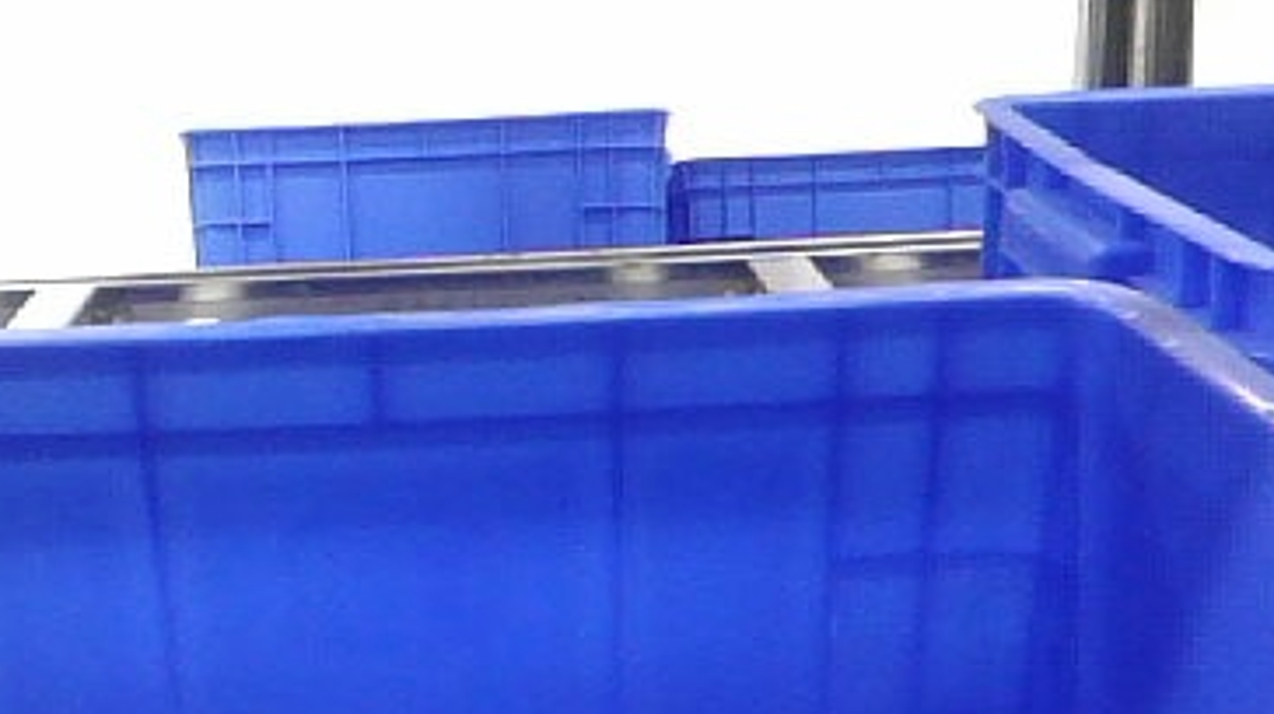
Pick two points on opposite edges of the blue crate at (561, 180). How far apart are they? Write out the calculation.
True span ≈ 42.7 cm
Opposite edges: (192, 199), (668, 176)
Span in the image = √((668 − 192)² + (199 − 176)²) = 477 px
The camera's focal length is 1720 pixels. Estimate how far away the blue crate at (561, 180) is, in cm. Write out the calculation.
Depth = focal length × true span ÷ span in the image = 1720 × 42.7 ÷ 477 = 154.0 cm
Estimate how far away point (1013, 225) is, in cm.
73.5
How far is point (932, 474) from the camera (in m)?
0.515
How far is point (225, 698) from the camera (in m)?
0.544
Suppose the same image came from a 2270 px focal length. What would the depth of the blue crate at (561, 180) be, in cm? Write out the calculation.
Depth = focal length × true span ÷ span in the image = 2270 × 42.7 ÷ 477 = 203.2 cm
